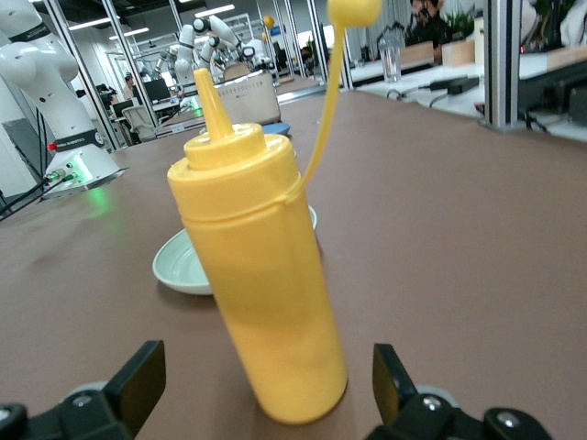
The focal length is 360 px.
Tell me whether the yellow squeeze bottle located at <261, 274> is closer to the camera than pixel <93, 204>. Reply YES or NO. YES
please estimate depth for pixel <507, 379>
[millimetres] approximately 207 mm
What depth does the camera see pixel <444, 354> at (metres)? approximately 0.234 m
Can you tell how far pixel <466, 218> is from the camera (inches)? approximately 15.1 in
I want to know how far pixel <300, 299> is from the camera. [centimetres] approximately 17.8 cm
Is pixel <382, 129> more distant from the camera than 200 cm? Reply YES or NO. NO
